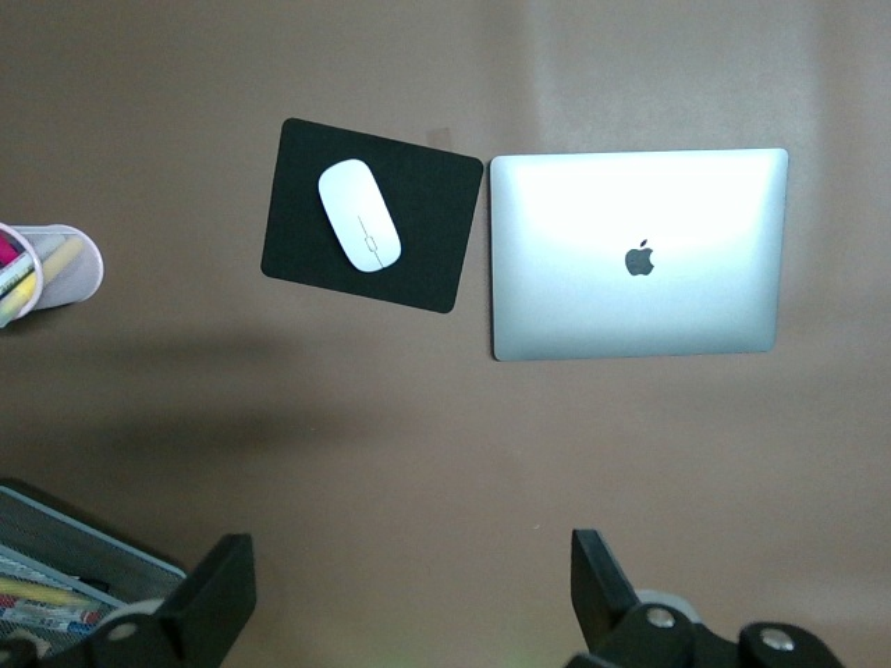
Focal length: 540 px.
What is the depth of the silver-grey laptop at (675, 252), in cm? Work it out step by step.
Real size ≈ 30.0 cm
Edges: (492, 258), (780, 250)
Size in the image = √((780 - 492)² + (258 - 250)²) = 288 px
Depth = focal length · real size / size in the image = 540 · 30.0 / 288 = 56.2 cm
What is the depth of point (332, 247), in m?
0.559
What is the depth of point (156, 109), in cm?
53.3
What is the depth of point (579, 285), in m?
0.561
